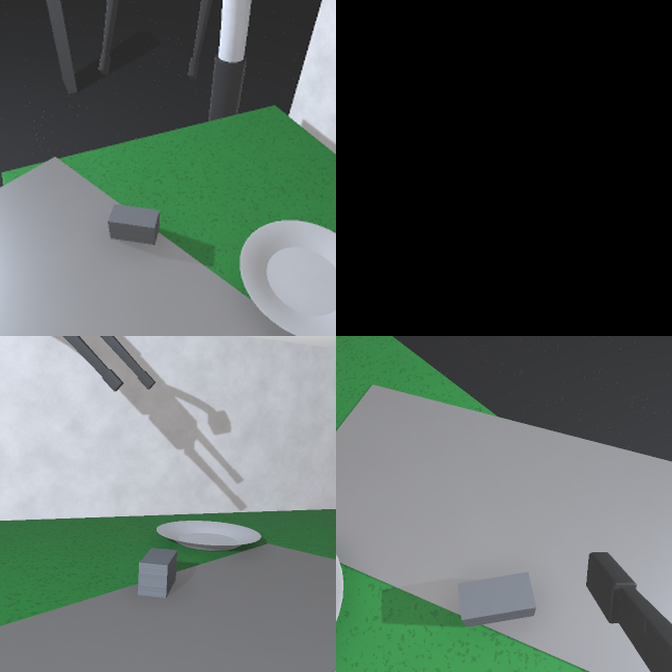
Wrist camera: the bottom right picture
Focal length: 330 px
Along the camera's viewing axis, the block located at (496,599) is 12.5 in out.
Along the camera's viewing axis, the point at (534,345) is 70.9 in out.
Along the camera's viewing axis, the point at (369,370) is 21.6 in out.
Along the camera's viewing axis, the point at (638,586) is 14.3 in out.
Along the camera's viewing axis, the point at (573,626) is 13.5 in out.
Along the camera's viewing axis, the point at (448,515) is 16.1 in out.
